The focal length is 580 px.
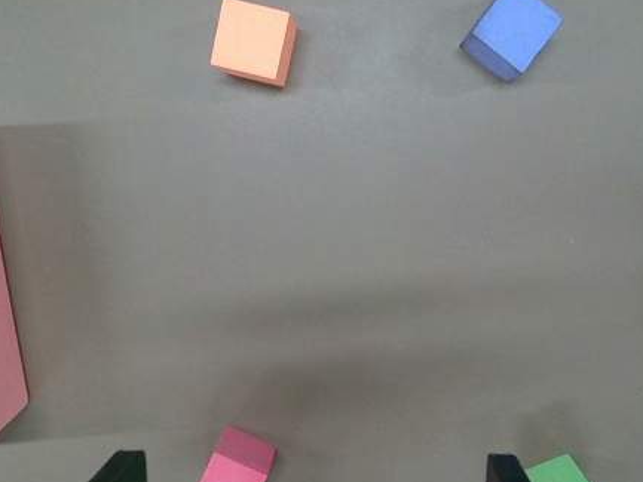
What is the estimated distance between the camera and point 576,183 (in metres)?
0.572

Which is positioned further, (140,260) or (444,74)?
(140,260)

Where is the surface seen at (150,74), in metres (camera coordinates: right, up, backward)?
(-0.169, 0.165, -0.583)

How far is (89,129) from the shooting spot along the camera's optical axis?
59.4 centimetres

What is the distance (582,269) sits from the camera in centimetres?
58.4

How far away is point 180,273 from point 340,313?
173 millimetres

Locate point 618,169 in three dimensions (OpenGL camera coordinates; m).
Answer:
(0.302, 0.073, -0.568)

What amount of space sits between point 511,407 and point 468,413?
4.7 cm

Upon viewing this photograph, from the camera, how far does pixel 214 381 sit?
62.4 centimetres

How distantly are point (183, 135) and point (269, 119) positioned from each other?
0.291ft

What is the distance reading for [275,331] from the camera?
24.10 inches

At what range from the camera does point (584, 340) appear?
594mm

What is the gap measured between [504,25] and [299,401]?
0.425m

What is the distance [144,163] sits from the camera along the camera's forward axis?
0.596 metres

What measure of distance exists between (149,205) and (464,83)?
0.341 metres

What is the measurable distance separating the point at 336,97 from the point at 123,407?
1.317 ft

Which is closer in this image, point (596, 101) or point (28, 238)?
point (596, 101)

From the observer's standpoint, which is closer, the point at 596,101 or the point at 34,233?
the point at 596,101

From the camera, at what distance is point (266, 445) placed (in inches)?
24.67

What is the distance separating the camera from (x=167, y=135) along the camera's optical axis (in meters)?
0.590

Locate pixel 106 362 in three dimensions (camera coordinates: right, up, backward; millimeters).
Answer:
(-231, -131, -628)
